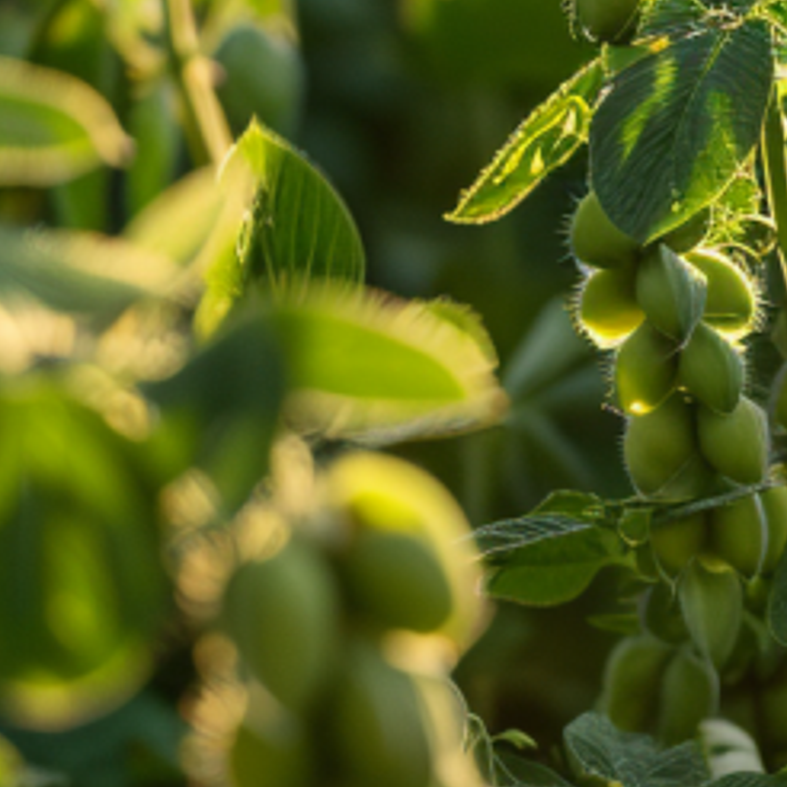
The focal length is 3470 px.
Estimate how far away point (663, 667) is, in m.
0.500
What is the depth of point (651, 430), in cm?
44.3
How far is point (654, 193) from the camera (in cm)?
41.5
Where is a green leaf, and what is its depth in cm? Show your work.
Position in the image: (39, 558)
Opposite edges: (20, 385), (55, 721)
Span in pixels = √((55 - 20)² + (721 - 385)²) = 338 px
True span ≈ 3.2 cm
Distance = focal length · true span / span in pixels = 3470 · 3.2 / 338 = 32.9 cm
